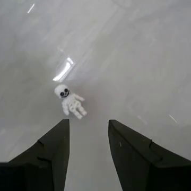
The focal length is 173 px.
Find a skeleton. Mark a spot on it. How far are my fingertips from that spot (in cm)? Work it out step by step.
Where the fingertips would meet: at (90, 127), depth: about 11.0 cm
Skeleton: at (70, 100), depth: about 15.1 cm
Forward = object depth - fingertip depth = 15.1 - 11.0 = 4.1 cm
Right of the fingertips: about -1.3 cm
Down from the fingertips: about -1.7 cm
Distance = sqrt(forward^2 + right^2 + down^2) = sqrt(4.1^2 + (-1.3)^2 + (-1.7)^2) = 4.6 cm
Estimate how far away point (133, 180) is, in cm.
7.1
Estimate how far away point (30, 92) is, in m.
0.146
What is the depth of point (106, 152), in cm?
17.7
